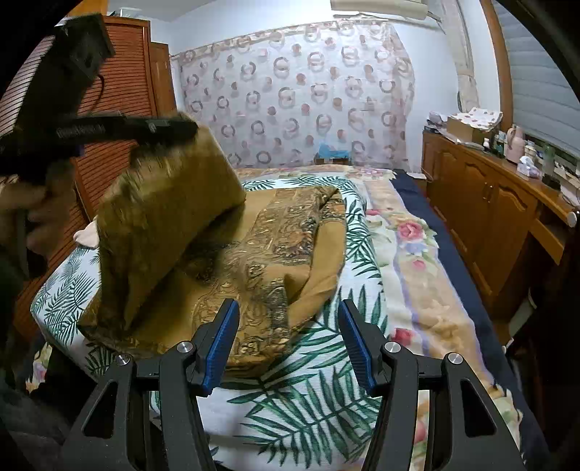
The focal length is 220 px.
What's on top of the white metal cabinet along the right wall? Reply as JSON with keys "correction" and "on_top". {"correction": "the cabinet is brown wood, not white metal", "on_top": "a box and assorted bottles and small items"}
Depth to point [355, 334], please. 8.5 cm
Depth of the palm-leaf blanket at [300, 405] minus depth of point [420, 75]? -119.4 cm
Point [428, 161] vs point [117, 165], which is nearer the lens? Point [117, 165]
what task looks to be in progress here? Handling or folding a cloth on a bed
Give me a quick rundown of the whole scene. A bedroom with a brown patterned cloth bunched up on a bed, on top of leaf-print and floral fabric. A second black gripper device, held by a hand, is at the left near a raised part of the cloth. Behind are a pale curtain with a ring pattern and, on the right, a wooden cabinet with clutter on top.
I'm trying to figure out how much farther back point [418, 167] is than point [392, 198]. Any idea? 87.7 cm
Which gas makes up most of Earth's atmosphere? Nitrogen
